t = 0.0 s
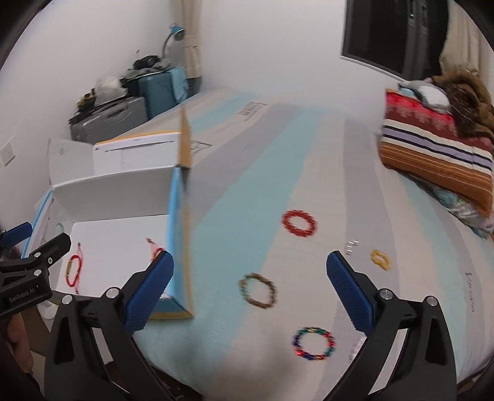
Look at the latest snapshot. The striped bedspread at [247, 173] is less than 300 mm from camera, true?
no
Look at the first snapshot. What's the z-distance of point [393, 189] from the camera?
roughly 572 mm
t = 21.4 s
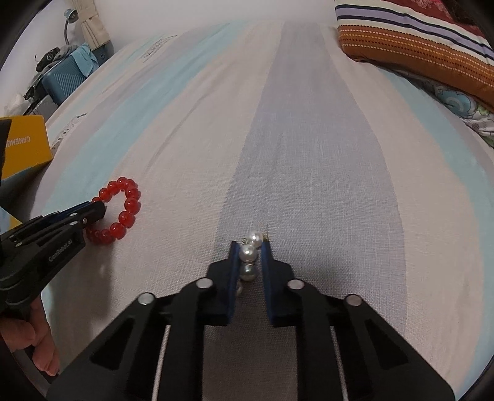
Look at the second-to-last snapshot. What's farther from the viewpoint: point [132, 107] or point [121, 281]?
point [132, 107]
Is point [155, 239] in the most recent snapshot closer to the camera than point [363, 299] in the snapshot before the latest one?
no
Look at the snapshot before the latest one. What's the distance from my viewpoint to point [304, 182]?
roughly 538 mm
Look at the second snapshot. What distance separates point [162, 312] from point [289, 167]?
roughly 142 mm
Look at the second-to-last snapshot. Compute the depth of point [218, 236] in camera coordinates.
roughly 364 mm
